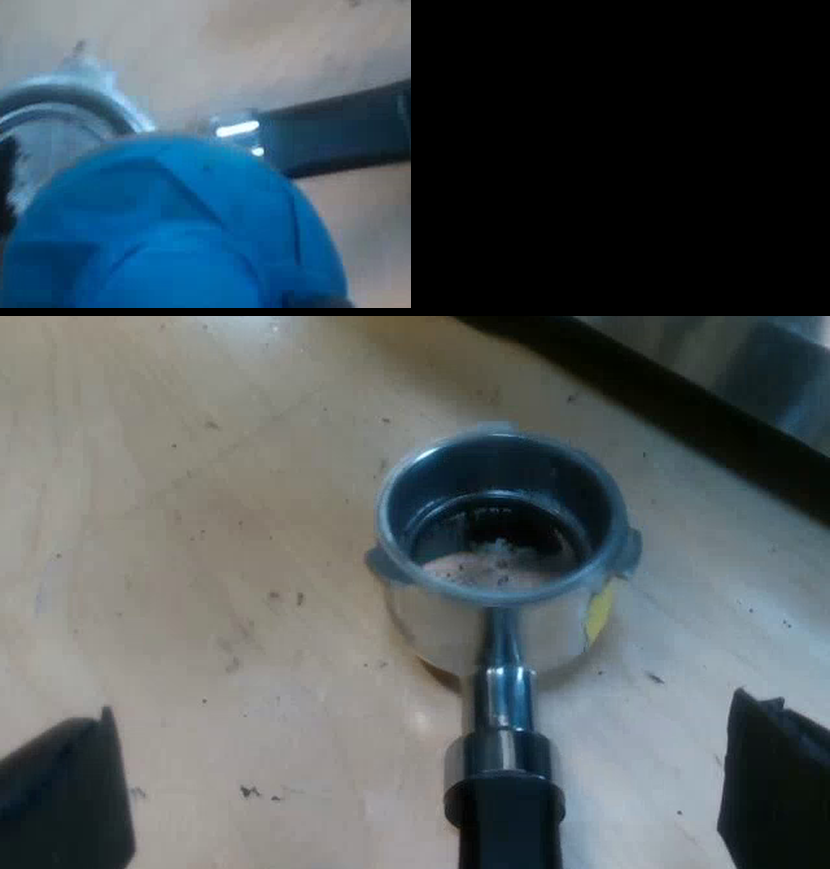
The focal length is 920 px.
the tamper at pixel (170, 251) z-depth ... 11 centimetres.
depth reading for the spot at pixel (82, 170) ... 13 centimetres.
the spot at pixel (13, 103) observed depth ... 25 centimetres.
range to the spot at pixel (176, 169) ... 12 centimetres.
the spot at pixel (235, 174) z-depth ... 13 centimetres.
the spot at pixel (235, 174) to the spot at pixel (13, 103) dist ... 14 centimetres.
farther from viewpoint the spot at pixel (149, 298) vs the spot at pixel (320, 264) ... The spot at pixel (320, 264).
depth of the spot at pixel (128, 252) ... 11 centimetres.
